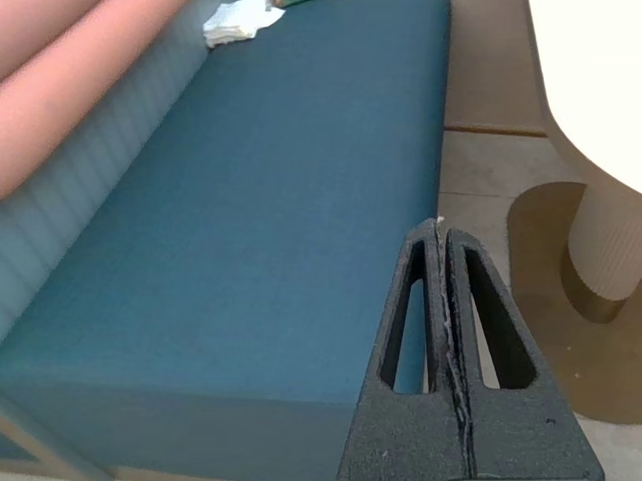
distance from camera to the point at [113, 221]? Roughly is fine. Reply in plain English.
Close to 78 cm.
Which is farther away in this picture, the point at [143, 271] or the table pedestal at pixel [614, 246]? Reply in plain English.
The table pedestal at pixel [614, 246], I'd say.
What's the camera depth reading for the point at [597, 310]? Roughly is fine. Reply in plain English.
Close to 107 cm.
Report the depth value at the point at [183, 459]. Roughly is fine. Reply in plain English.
It's roughly 78 cm from the lens.
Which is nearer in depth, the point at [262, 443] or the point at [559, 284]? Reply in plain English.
The nearer one is the point at [262, 443].
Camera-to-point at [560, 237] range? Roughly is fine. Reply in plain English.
Depth: 129 cm.
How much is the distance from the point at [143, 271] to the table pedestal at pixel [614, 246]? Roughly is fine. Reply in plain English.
Looks like 84 cm.
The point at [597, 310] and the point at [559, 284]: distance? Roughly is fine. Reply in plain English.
roughly 13 cm
